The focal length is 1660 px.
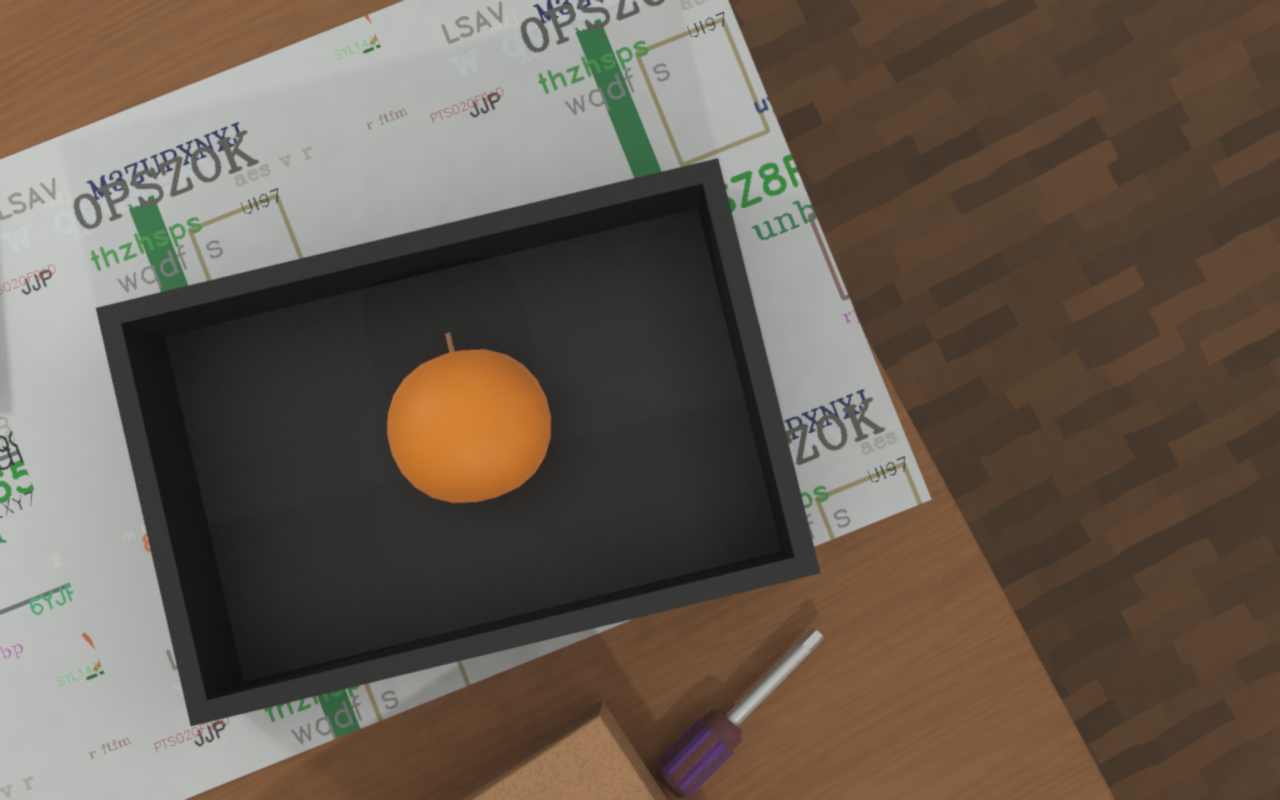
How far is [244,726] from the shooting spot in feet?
2.765

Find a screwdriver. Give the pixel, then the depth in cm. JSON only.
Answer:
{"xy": [723, 728], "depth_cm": 82.1}

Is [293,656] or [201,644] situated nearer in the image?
[201,644]

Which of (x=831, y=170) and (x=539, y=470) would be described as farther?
(x=831, y=170)

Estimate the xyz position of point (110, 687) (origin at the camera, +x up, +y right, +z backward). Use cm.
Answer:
(-14.6, -26.9, -84.4)

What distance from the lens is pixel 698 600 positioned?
77.1cm

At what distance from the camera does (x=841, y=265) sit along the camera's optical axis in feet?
5.636

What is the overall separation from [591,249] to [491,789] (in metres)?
0.273

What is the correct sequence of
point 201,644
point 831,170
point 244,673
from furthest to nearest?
point 831,170
point 244,673
point 201,644

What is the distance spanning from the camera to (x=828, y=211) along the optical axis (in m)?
1.720

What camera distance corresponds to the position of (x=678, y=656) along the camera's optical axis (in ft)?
2.773

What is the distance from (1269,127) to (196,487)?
128.7cm

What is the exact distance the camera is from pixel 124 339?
777mm

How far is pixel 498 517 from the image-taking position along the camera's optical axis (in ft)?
2.771

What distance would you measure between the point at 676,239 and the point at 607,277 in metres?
0.040

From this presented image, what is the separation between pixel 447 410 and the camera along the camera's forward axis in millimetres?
770

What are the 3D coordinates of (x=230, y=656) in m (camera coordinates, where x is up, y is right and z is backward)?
(-0.128, -0.204, -0.827)

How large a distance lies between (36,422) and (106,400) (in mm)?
37
